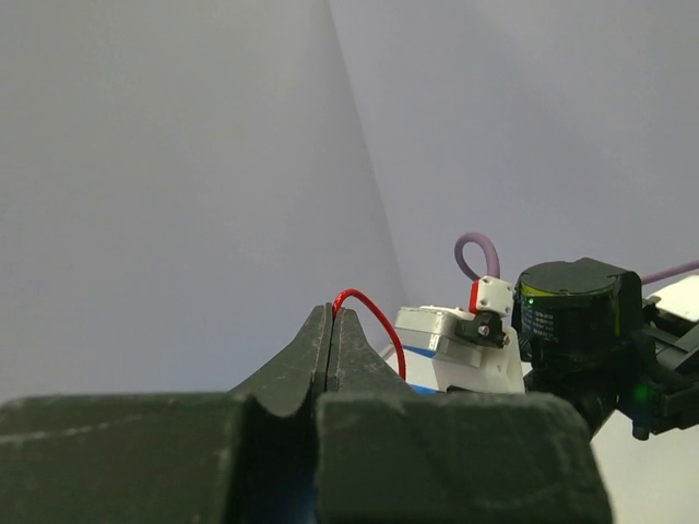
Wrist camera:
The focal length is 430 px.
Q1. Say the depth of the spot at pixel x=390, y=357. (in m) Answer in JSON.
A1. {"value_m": 1.036}

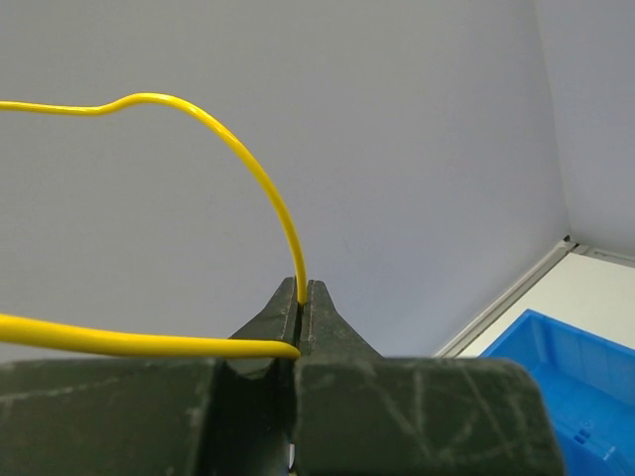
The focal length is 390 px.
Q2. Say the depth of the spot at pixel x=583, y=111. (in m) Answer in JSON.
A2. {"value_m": 0.741}

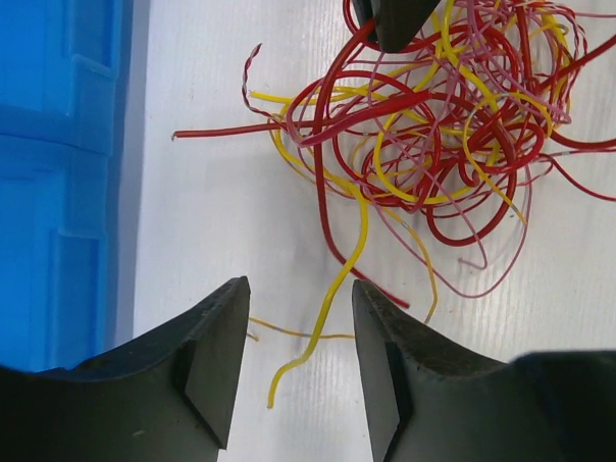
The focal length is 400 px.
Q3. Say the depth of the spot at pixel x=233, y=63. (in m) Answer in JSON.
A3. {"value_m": 0.228}

